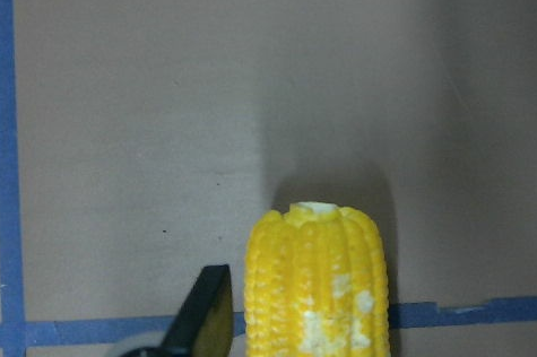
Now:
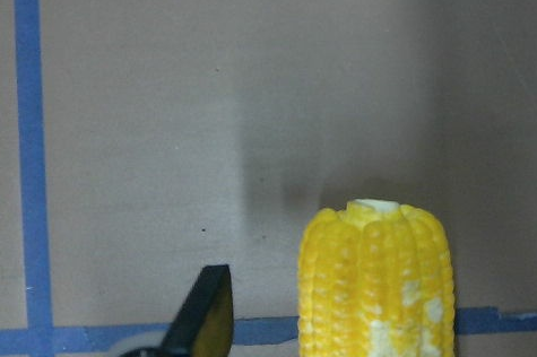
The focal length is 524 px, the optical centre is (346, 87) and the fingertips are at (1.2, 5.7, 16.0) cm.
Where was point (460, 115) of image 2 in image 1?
[401, 123]
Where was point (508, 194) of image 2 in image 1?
[445, 196]
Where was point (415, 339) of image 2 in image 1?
[345, 328]
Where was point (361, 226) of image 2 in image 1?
[298, 226]
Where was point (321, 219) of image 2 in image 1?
[266, 220]
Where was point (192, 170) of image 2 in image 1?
[154, 175]
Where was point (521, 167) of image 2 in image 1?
[457, 171]
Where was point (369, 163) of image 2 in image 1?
[316, 167]
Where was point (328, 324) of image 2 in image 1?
[267, 315]
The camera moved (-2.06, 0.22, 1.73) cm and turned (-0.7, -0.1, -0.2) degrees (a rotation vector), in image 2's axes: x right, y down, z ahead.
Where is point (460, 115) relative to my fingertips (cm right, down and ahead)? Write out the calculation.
Match in image 1: (401, 123)
Lens distortion: small
With the camera's turn undone = (401, 123) rotated by (0.7, 0.1, 0.2) degrees = (402, 117)
Shift in x = 402 − 460 = -58 px
Pixels from centre = 402 − 346 = 56 px
Depth = (focal length × move right − pixels from centre × move ahead) / shift = (524 × (-2.06) − 56 × 1.73) / (-58) = (-1079.44 − 96.88) / (-58) = -1176.32 / (-58) = 20.3 cm
Right of the camera = (x − centre x) × depth / focal length = (460 − 346) × 20.3 / 524 = 4.4 cm
Down from the camera = (y − centre y) × depth / focal length = (115 − 87) × 20.3 / 524 = 1.1 cm
Offset = (right, down, depth) − fingertips = (4.4, 1.1, 20.3) − (1.2, 5.7, 16.0) = (3.2, -4.6, 4.3) cm
If I closed now, would that point be between the fingertips? no
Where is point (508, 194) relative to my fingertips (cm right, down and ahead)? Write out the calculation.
Match in image 1: (445, 196)
Lens distortion: small
With the camera's turn undone = (445, 196) rotated by (0.7, 0.1, 0.2) degrees = (445, 190)
Shift in x = 445 − 508 = -63 px
Pixels from centre = 445 − 346 = 99 px
Depth = (focal length × move right − pixels from centre × move ahead) / shift = (524 × (-2.06) − 99 × 1.73) / (-63) = (-1079.44 − 171.27) / (-63) = -1250.71 / (-63) = 19.9 cm
Right of the camera = (x − centre x) × depth / focal length = (508 − 346) × 19.9 / 524 = 6.2 cm
Down from the camera = (y − centre y) × depth / focal length = (194 − 87) × 19.9 / 524 = 4.1 cm
Offset = (right, down, depth) − fingertips = (6.2, 4.1, 19.9) − (1.2, 5.7, 16.0) = (5.0, -1.6, 3.9) cm
If I closed now, would that point be between the fingertips? no
